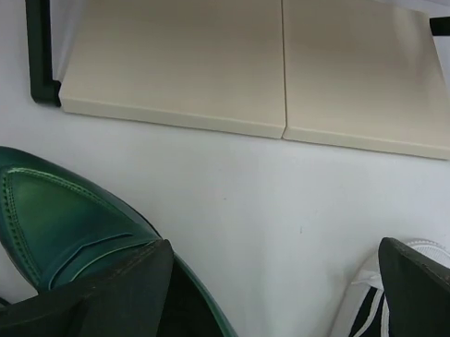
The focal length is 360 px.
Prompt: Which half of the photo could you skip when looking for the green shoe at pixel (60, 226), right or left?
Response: right

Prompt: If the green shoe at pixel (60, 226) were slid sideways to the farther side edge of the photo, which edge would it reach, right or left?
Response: right

